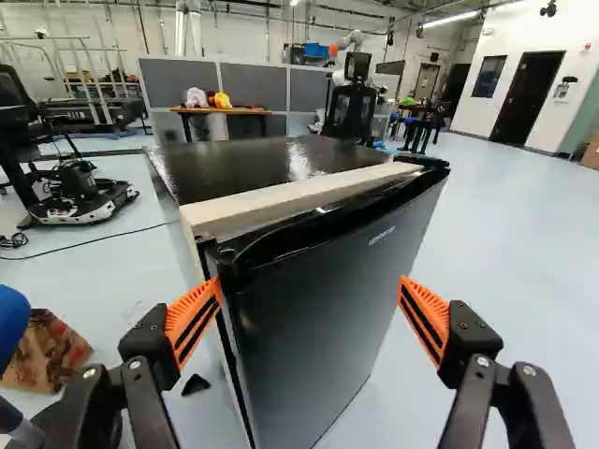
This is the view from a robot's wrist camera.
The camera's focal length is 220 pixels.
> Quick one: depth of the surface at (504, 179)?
about 3.18 metres
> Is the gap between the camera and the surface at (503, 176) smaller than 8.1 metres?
yes
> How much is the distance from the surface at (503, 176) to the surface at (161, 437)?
about 4.48 metres
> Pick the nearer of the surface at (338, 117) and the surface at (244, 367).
the surface at (244, 367)
